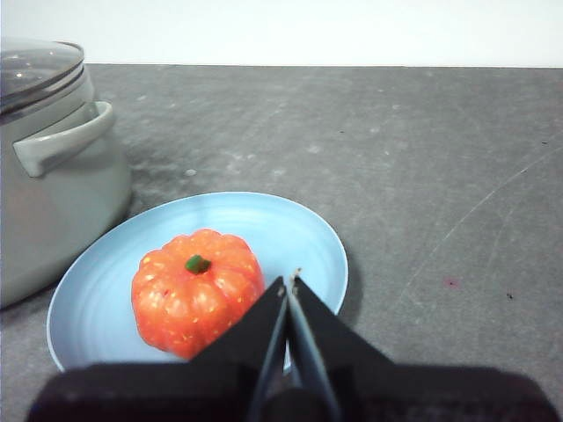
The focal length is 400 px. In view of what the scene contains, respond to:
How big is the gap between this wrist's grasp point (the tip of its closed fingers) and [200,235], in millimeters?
137

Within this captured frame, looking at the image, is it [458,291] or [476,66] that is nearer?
[458,291]

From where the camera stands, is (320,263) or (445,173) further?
(445,173)

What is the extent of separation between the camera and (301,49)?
29.64 inches

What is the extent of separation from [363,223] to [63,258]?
0.778 feet

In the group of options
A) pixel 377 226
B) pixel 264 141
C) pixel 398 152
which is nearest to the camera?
pixel 377 226

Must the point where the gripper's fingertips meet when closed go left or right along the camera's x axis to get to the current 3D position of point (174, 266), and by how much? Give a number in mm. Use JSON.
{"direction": "left", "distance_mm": 67}

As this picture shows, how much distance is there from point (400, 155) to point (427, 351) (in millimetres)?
250

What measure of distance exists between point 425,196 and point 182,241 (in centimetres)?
22.9

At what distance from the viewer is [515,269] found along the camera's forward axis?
0.287 metres

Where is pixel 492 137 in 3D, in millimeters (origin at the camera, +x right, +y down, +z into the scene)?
(232, -82, 455)

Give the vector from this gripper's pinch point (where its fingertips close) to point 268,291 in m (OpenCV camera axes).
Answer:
(-0.006, -0.002, -0.019)

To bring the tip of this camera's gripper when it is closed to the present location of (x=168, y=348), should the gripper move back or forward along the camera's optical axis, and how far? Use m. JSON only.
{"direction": "forward", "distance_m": 0.091}

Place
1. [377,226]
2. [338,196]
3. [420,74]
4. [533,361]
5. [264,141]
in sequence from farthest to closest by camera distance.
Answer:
[420,74], [264,141], [338,196], [377,226], [533,361]

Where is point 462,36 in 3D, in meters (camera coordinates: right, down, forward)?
(0.286, -0.286, 0.657)

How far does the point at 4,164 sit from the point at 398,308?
265mm

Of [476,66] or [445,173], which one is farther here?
[476,66]

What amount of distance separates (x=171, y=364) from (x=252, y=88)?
659 millimetres

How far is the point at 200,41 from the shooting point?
806 mm

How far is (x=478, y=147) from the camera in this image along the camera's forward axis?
43.7 centimetres

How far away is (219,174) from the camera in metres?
0.438

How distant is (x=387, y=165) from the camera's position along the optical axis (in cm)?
42.1

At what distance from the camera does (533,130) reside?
459 millimetres

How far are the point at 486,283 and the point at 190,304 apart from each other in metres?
0.203

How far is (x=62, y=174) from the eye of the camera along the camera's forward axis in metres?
0.272

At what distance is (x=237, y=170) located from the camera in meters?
0.443

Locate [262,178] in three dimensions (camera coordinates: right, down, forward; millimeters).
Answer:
(-28, -34, 425)
